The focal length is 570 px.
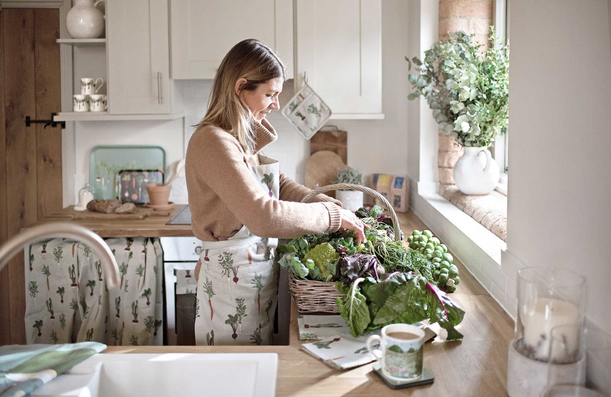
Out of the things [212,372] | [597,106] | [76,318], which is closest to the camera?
[597,106]

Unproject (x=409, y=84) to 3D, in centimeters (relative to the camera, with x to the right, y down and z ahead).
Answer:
(62, -68, 341)

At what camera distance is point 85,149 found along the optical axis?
3479 millimetres

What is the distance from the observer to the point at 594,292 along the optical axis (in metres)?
1.16

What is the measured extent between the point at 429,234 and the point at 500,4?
56.8 inches

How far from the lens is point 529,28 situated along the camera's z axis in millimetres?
1461

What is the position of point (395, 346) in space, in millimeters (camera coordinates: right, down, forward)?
(186, 306, 1179)

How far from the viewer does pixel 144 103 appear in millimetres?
3070

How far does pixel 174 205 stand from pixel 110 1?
3.76ft

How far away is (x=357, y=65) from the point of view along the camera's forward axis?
3.08m

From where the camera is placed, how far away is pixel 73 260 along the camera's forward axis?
9.05 feet

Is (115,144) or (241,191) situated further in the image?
(115,144)

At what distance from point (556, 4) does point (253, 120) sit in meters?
0.89

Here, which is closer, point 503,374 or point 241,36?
point 503,374

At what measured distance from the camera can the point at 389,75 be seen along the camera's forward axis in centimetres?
345

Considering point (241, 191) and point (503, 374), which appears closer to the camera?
point (503, 374)

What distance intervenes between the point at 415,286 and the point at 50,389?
2.85ft

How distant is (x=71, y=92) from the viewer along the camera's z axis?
341 centimetres

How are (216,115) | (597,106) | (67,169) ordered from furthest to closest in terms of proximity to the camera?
(67,169), (216,115), (597,106)

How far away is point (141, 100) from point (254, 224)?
183 cm

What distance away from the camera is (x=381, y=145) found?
139 inches

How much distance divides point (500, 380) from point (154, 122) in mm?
2722

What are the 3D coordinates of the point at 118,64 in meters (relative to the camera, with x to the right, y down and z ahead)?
(-1.00, -0.71, 3.04)
